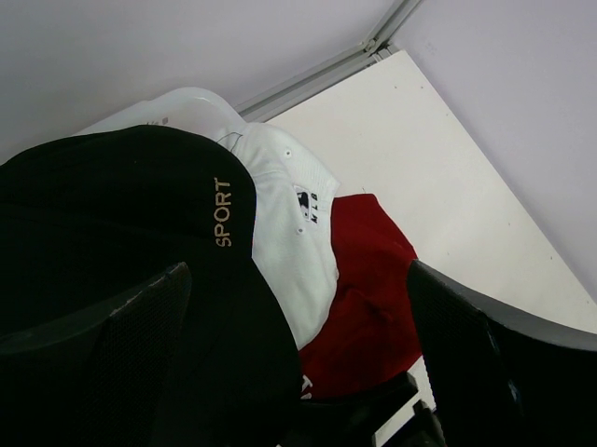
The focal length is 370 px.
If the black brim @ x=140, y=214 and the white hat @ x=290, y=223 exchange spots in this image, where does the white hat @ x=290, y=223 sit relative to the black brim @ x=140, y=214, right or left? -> left
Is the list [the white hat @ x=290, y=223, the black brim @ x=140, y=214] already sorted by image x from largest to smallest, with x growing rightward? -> yes
